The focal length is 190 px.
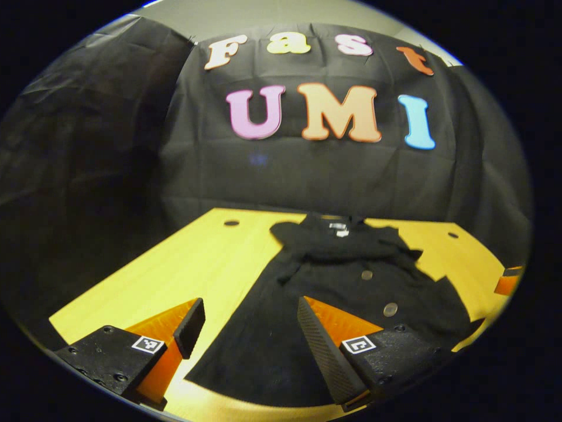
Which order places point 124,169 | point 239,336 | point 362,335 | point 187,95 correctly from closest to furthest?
1. point 362,335
2. point 239,336
3. point 124,169
4. point 187,95

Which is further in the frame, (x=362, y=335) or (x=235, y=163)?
(x=235, y=163)

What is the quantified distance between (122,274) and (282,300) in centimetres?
31.8

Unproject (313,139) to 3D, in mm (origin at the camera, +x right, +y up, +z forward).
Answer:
(148, 344, 737)

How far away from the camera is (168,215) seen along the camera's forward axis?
0.931m

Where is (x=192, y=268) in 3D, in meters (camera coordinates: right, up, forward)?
(-0.166, -0.127, 0.311)

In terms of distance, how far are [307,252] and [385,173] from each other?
592 millimetres

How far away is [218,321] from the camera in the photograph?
0.199m

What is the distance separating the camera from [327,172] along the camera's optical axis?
76.3 centimetres

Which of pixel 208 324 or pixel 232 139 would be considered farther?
pixel 232 139

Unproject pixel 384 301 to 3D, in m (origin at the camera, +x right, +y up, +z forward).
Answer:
(0.165, -0.152, 0.219)

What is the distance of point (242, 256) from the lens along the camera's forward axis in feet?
1.213

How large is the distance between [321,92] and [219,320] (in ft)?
3.049

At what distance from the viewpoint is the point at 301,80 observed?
2.149 ft

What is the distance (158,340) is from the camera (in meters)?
0.054

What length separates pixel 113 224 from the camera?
0.523m

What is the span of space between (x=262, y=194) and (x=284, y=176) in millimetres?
144

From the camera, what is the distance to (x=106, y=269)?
45.2 centimetres

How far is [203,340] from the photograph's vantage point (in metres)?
0.161

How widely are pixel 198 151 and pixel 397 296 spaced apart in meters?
0.995

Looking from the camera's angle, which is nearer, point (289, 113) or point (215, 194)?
point (289, 113)

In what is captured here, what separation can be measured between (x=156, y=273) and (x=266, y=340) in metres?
0.250

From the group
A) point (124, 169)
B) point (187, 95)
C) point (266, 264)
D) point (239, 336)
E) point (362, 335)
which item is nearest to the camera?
point (362, 335)
